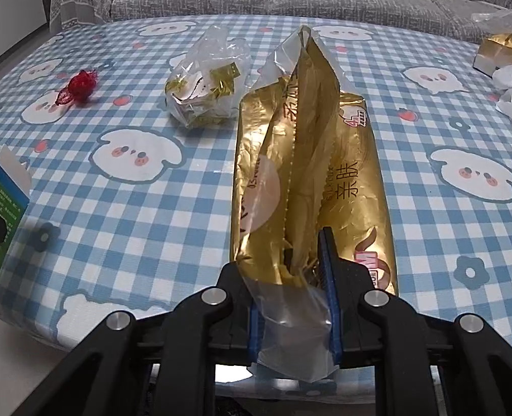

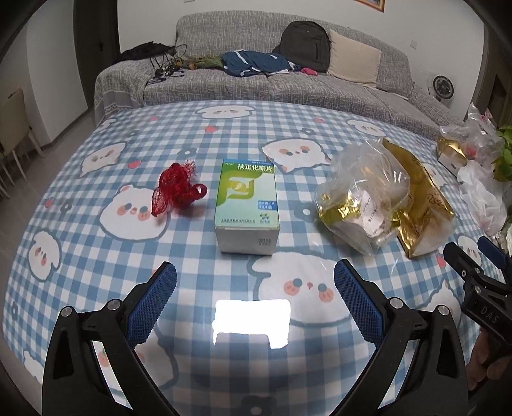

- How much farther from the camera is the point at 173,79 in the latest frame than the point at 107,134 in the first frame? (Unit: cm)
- 45 cm
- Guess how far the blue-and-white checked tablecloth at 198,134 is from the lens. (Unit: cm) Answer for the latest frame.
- 31 cm
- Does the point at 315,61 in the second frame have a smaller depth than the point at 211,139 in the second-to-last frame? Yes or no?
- no
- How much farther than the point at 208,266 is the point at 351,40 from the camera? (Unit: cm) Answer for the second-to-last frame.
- 24 cm
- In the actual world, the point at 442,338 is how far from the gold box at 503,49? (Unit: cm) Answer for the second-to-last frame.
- 53 cm
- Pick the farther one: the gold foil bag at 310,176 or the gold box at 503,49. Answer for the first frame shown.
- the gold box
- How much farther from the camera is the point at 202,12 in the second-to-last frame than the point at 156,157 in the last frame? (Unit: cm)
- 62 cm
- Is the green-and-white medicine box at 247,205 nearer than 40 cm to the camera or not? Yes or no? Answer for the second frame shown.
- yes
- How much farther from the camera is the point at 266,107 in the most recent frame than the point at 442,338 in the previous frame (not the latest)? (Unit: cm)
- 33 cm
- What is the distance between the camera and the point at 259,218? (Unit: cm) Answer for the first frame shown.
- 8 cm
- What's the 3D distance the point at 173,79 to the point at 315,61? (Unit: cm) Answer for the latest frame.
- 88 cm
